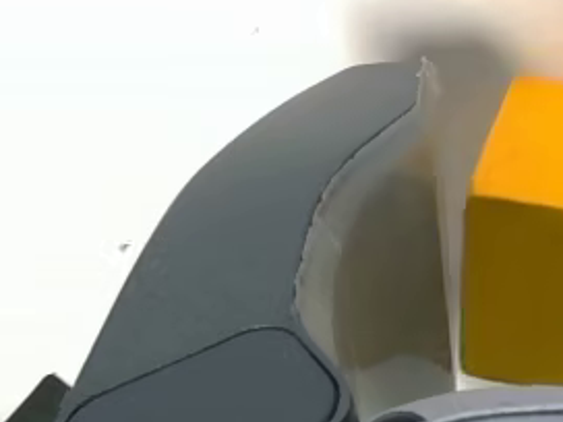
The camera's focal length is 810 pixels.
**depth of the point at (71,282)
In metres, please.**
Approx. 0.244 metres

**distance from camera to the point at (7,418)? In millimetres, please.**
Approx. 304 millimetres

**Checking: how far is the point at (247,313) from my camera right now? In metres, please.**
Approx. 0.079 metres

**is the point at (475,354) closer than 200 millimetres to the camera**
Yes

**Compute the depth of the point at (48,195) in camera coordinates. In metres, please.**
Approx. 0.226 metres

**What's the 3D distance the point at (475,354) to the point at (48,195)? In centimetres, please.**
Approx. 13.4 centimetres

